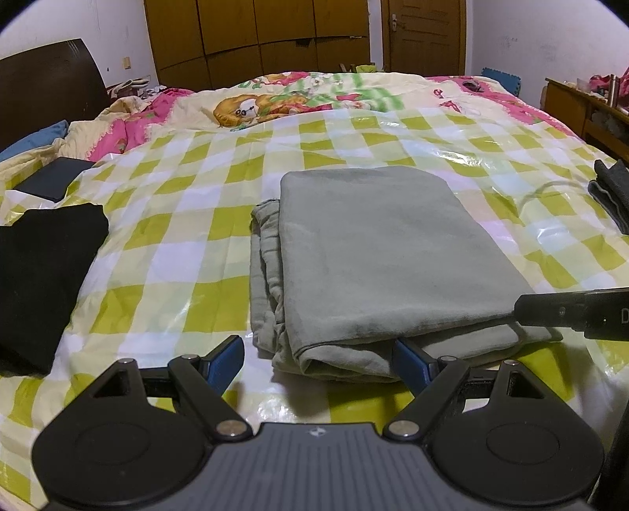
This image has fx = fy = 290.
**Is the point at (256, 449) farther from the camera than the point at (149, 137)? Write 1 for yes and 0 for no.**
0

**Depth-wise, which is further back, the checked plastic sheet located at (177, 267) or the point located at (377, 260)? Reply in plain English.**
I think the checked plastic sheet.

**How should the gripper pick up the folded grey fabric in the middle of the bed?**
Slide one jaw under a folded edge, grip all the layers together and lift slowly so it stays folded.

**closest to cam between the point at (466, 70) and the cartoon quilt located at (299, 98)? Reply in plain English.**
The cartoon quilt located at (299, 98) is the nearer one.

**Please report the distance between the lens and the point at (255, 362). Measure in centimeters. A rough figure will do. Reply in plain English.**
Around 19 cm.

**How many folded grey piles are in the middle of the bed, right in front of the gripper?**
There is one folded grey pile there.

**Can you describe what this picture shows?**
A robot gripper reaches over a bed covered with a yellow-green and white checked sheet, with folded grey fabric in the middle and dark folded items at the sides.

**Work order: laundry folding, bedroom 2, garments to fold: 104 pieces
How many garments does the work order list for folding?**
104 pieces

